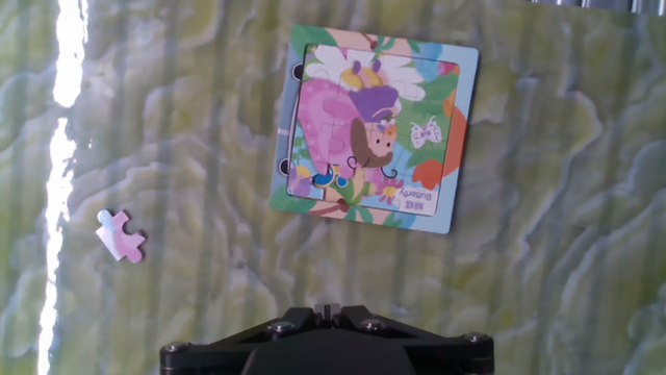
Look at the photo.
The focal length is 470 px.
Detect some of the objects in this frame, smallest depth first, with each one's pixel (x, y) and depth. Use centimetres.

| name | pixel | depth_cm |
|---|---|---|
| butterfly jigsaw puzzle board | [372, 129] | 37.4 |
| pink puzzle piece | [121, 245] | 38.7 |

